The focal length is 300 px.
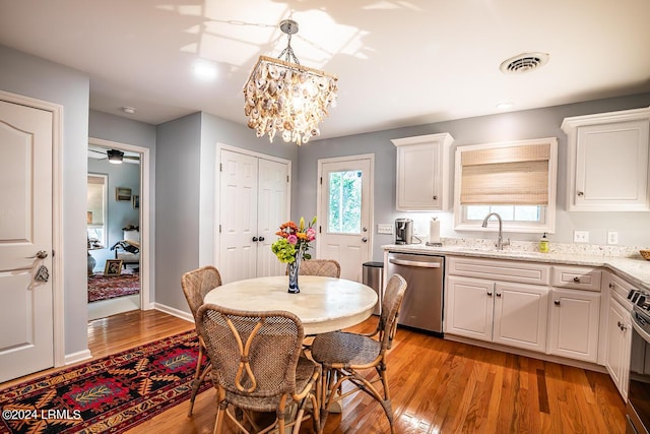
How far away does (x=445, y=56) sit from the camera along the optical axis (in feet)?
7.36

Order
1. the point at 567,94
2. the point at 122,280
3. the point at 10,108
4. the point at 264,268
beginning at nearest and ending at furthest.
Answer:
the point at 10,108, the point at 567,94, the point at 264,268, the point at 122,280

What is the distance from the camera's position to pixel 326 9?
5.74 ft

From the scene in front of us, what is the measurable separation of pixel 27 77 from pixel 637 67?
467cm

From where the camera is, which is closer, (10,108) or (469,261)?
(10,108)

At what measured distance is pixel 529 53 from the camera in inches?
85.5

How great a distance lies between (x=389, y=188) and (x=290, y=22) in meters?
2.61

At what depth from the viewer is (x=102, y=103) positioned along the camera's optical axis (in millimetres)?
3285

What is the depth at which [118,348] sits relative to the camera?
2.82m

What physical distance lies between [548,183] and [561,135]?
494 mm

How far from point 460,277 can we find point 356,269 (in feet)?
5.06

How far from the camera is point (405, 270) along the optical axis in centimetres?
335

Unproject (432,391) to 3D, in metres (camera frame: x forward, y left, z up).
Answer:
(2.20, -0.78, -1.27)

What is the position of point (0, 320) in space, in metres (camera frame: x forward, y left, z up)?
(2.21, 2.37, -0.76)

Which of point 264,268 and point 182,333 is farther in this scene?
point 264,268

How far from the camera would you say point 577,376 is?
2467 mm

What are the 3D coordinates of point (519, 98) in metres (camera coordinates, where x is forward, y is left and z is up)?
(2.95, -1.90, 1.16)

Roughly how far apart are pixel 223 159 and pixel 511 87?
3.14 m

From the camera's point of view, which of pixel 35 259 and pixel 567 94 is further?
pixel 567 94

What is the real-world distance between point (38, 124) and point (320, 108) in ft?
7.37

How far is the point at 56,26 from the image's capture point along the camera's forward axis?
198cm

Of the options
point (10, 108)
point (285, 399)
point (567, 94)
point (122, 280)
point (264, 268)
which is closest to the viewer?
point (285, 399)

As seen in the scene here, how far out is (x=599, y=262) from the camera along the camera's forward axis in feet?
8.02
